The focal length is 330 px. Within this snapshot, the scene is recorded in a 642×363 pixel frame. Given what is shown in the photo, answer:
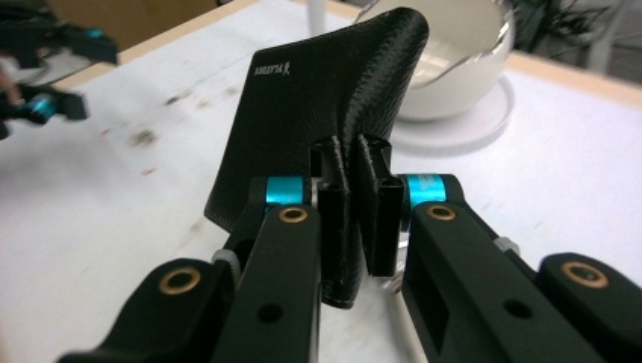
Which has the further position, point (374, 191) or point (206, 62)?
point (206, 62)

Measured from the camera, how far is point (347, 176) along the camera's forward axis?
110 mm

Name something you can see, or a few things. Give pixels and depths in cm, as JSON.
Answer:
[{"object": "textured leather", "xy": [303, 129], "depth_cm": 13.6}]

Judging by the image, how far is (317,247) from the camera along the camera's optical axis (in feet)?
0.22

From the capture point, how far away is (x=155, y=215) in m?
0.28

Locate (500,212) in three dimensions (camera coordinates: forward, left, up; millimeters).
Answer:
(255, -140, -25)

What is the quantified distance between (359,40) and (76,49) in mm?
284

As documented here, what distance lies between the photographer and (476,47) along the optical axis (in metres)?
0.28

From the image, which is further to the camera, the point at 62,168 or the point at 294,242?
the point at 62,168

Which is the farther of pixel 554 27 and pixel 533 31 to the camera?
pixel 554 27

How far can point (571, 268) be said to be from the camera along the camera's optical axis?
60 mm

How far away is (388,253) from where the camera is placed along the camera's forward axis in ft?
0.30

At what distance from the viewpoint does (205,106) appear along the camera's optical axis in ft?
1.24

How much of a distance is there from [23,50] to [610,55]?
6.677ft

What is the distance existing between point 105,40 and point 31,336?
238 millimetres

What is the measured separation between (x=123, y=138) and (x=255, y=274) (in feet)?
1.20

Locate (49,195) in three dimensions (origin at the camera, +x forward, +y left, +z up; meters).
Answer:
(0.307, 0.255, -0.014)

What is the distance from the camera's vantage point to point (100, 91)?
1.383 ft
